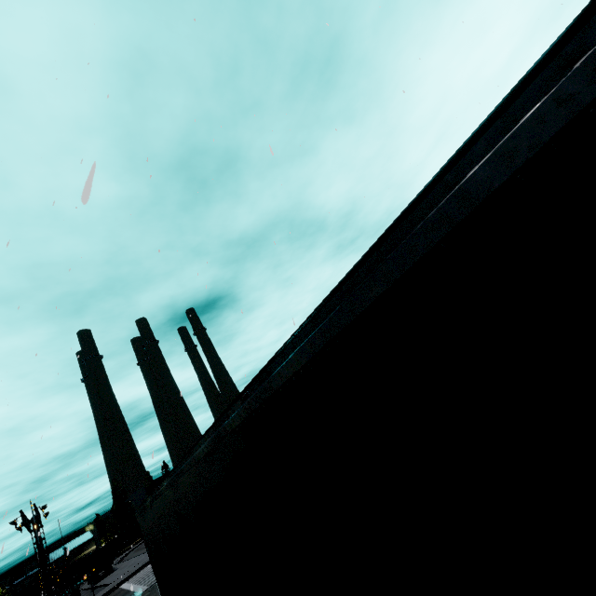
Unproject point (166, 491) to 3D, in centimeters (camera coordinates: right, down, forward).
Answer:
(-267, 392, 605)

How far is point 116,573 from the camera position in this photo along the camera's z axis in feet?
121

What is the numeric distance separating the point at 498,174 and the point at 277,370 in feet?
6.27

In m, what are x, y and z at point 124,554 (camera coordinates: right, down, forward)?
(-38.76, 57.25, 66.50)

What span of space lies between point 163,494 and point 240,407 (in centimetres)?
505

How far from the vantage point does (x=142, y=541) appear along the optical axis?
73.1 metres

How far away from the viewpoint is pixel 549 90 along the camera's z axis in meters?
0.99

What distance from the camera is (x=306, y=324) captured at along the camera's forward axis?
2.12m

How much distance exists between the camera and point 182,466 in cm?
504

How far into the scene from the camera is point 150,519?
26.2ft

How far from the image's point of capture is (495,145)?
1.16 m

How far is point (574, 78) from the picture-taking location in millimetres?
940

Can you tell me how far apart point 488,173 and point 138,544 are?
100033 mm

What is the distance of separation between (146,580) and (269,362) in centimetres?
2960

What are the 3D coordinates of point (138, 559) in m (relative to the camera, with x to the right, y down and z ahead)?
(-19.83, 32.43, 37.00)

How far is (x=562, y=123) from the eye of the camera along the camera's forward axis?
977 mm
